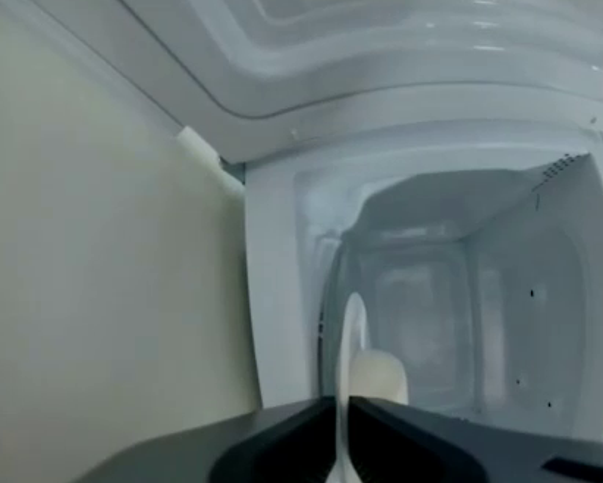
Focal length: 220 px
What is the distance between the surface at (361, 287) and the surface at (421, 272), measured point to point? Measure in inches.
About 3.7 in.
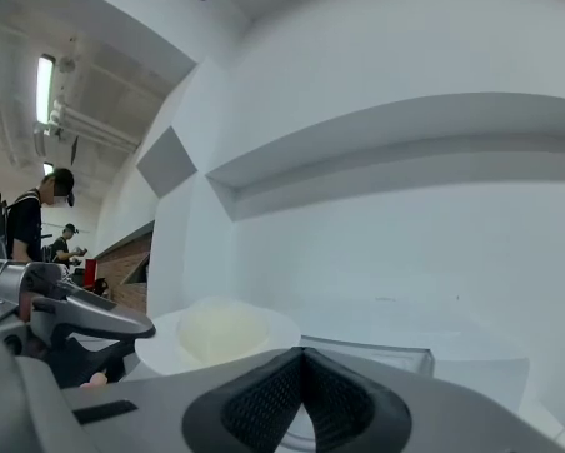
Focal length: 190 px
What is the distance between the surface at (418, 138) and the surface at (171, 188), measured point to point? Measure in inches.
About 38.3 in.
